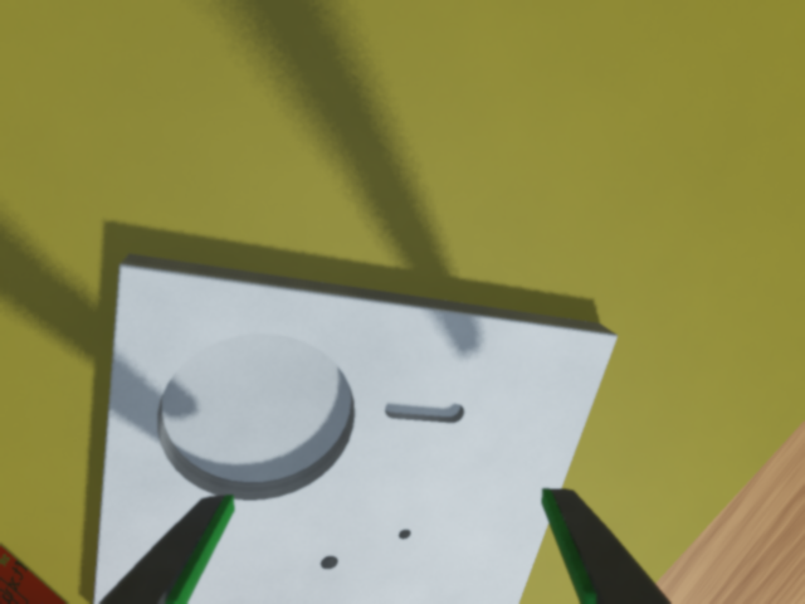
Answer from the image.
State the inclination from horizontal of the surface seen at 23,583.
Approximately 90 deg.

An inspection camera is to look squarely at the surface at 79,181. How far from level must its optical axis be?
Approximately 90 deg.

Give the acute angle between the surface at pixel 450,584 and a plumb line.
Approximately 90 deg.

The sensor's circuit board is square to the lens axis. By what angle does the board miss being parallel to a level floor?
Approximately 24 deg.

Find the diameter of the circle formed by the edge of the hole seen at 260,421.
Approximately 5 cm.

